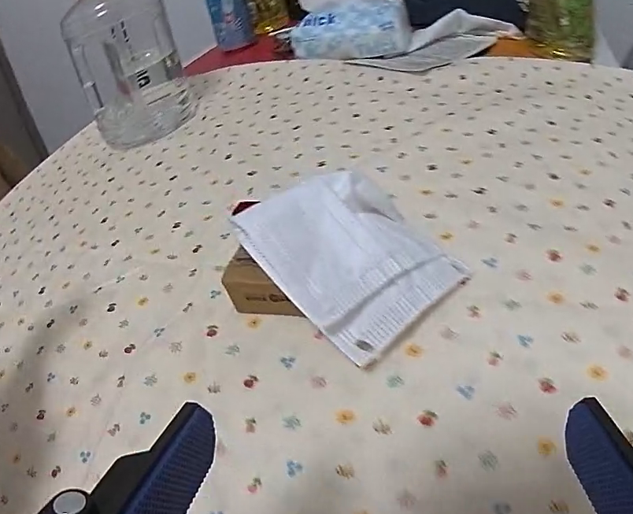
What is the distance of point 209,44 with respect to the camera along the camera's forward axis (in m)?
1.13

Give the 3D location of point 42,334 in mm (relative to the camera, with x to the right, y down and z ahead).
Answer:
(-198, 53, 302)

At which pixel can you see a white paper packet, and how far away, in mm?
[348,265], 232 mm

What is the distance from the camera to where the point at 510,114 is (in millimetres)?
383

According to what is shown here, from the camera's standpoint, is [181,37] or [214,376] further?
[181,37]

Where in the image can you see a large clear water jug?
(123, 61)

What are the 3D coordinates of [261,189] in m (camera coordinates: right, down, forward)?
(-0.042, -0.051, 0.365)

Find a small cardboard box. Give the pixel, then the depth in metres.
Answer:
(260, 283), 0.252 metres

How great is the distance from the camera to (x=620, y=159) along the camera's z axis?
1.018 feet

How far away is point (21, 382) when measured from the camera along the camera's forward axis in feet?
0.89

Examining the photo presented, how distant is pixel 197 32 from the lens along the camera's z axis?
3.711 ft

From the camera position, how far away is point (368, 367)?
0.23 m

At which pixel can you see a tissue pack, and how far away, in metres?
(351, 27), 0.532 metres

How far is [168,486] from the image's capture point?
0.284ft

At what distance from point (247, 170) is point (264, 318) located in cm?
16.7

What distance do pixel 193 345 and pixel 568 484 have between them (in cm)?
20.2

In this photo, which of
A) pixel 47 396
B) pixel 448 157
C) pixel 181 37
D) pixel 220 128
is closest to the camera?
pixel 47 396

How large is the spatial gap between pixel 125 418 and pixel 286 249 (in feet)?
0.41

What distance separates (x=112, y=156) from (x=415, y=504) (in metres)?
0.48

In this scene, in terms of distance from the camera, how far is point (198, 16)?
1.10m

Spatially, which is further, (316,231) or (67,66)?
(67,66)
